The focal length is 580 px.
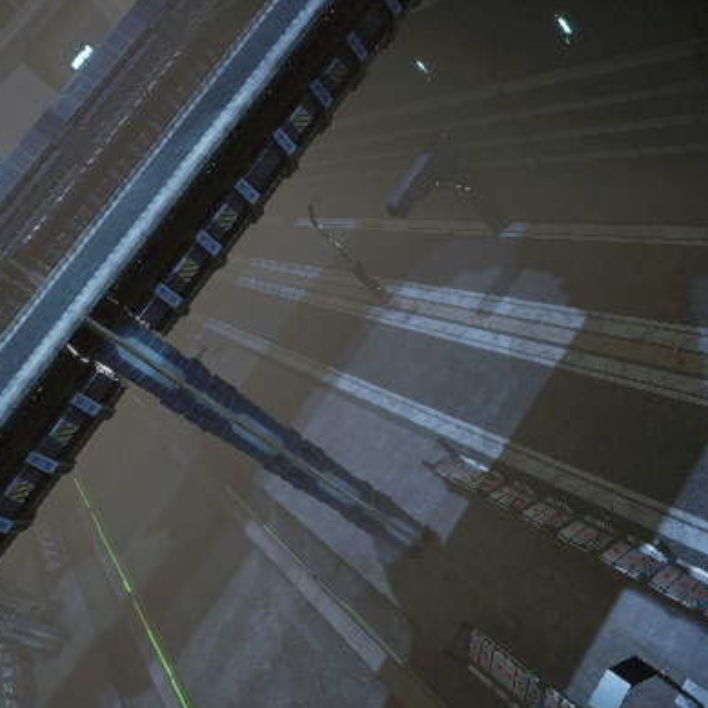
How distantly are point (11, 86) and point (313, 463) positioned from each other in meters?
42.8

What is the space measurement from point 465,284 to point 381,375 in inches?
196

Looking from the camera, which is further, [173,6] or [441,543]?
[173,6]

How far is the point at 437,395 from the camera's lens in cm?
2108

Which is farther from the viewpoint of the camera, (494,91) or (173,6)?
(173,6)

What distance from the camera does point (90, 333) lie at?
1100 cm

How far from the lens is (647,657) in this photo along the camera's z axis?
12.3m

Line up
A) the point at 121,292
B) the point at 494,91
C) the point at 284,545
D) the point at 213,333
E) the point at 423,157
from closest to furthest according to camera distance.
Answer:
the point at 121,292
the point at 494,91
the point at 423,157
the point at 284,545
the point at 213,333

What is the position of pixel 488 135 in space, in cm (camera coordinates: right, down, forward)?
(458, -737, 2046)

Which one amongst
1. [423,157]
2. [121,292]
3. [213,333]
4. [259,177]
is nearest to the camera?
[121,292]

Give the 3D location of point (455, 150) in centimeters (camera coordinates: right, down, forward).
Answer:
(369, -731, 2172)

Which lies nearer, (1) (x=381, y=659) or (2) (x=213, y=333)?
(1) (x=381, y=659)

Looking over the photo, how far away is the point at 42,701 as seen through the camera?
25.7m

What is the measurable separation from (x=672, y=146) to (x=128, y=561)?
2978 centimetres

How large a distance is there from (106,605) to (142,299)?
2268cm

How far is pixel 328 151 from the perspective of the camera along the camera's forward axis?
2843cm

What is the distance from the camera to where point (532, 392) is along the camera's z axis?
18502 mm

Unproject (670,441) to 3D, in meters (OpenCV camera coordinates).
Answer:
(8.10, 2.29, 14.84)

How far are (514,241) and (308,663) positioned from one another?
1742 cm

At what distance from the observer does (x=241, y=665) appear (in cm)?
2093

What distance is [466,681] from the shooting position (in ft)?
49.2

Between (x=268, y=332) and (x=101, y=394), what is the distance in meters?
21.0

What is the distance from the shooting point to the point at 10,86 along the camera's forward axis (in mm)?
42835
